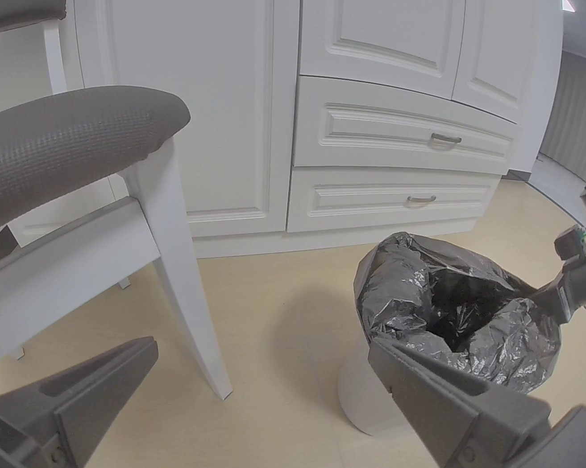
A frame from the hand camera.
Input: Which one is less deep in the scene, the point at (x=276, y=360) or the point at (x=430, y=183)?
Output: The point at (x=276, y=360)
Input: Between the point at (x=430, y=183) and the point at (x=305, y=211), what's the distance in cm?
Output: Approx. 37.5 cm
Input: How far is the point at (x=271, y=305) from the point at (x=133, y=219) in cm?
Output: Approx. 44.1 cm
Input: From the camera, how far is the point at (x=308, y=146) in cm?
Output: Approx. 45.7 cm
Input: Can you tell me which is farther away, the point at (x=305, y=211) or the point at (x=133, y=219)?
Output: The point at (x=305, y=211)
